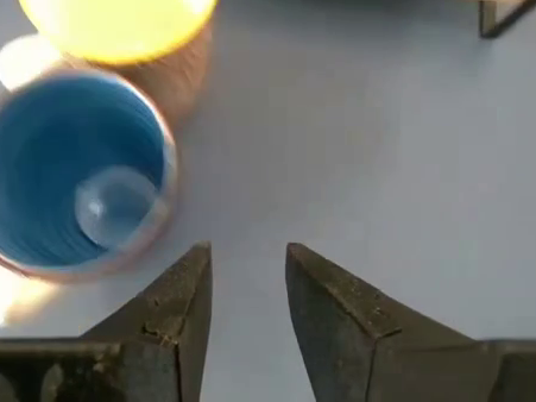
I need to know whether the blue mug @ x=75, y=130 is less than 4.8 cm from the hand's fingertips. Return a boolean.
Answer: false
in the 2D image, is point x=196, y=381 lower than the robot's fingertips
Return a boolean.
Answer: true
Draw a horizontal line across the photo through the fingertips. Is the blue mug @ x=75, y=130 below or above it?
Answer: above
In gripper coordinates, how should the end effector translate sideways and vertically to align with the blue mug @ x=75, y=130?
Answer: left by 7.7 cm, up by 2.0 cm
